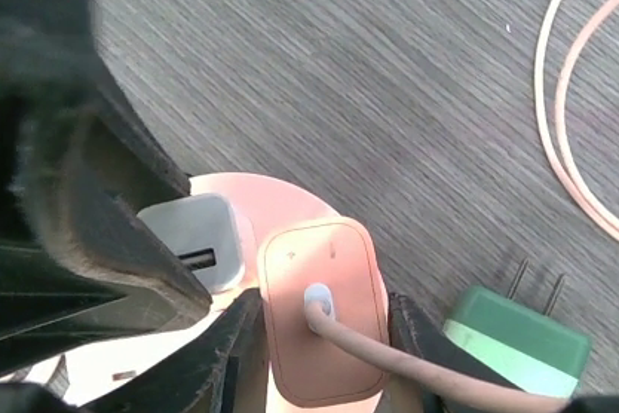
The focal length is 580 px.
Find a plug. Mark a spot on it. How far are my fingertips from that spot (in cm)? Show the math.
Where the fingertips would meet: at (331, 310), depth ≈ 14.9 cm
Plug: at (542, 355), depth ≈ 17.0 cm
Ahead = object depth - fingertip depth = 17.0 - 14.9 = 2.1 cm
Right of the fingertips ≈ 6.2 cm
Down from the fingertips ≈ 1.6 cm
Straight-line distance = √(ahead² + right² + down²) = √(2.1² + 6.2² + 1.6²) = 6.7 cm
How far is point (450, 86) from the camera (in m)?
0.21
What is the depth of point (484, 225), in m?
0.20
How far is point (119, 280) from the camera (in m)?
0.10
